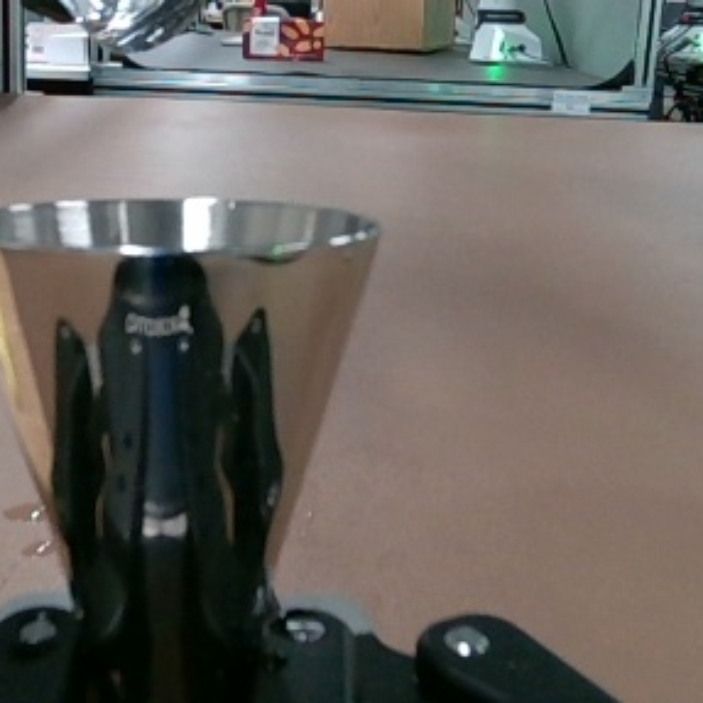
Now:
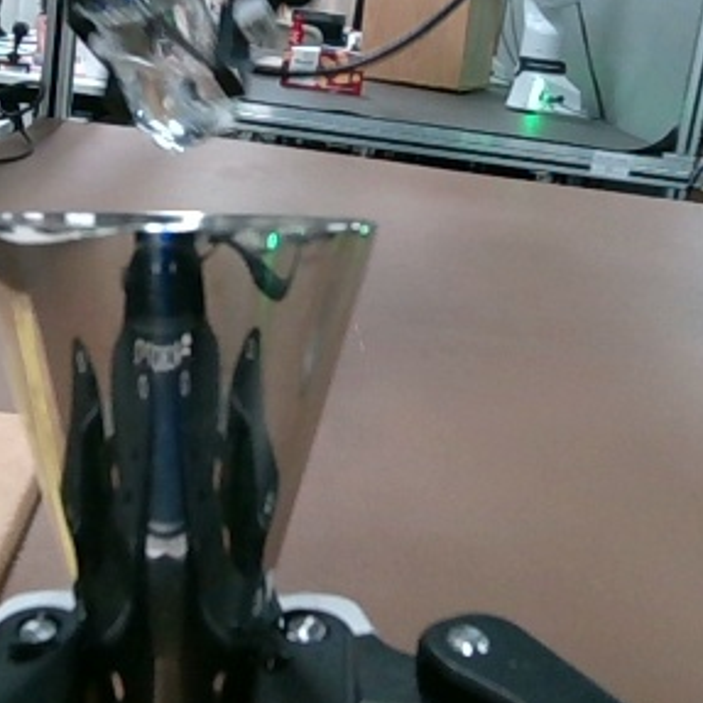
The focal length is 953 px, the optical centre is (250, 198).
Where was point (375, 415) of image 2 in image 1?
hidden
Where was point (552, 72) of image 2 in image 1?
[511, 22]
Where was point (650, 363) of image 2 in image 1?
[578, 238]
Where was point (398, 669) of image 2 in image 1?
on the gripper
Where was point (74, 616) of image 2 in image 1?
on the gripper
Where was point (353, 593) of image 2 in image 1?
hidden
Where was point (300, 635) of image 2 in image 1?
on the gripper
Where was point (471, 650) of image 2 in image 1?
on the gripper
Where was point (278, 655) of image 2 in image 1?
on the gripper
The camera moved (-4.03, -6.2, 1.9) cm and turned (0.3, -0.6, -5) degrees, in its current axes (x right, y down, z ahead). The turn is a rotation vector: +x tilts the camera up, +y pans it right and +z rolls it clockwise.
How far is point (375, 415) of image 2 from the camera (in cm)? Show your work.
Same point in image 1: hidden, so can't triangulate
Depth ≈ 51.9 cm
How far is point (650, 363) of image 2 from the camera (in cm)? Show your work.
Same point in image 1: (578, 238)
Lens distortion: small
With the camera's turn undone = (578, 238) rotated by (-0.3, 0.6, 5) degrees = (584, 272)
Shift in y = 272 - 363 = -91 px
Pixels from centre = 272 - 198 = 74 px
Depth = (focal length × move down - pixels from centre × move ahead) / shift = (953 × (-6.2) - 74 × 1.9) / (-91) = (-5908.6 - 140.6) / (-91) = -6049.2 / (-91) = 66.5 cm
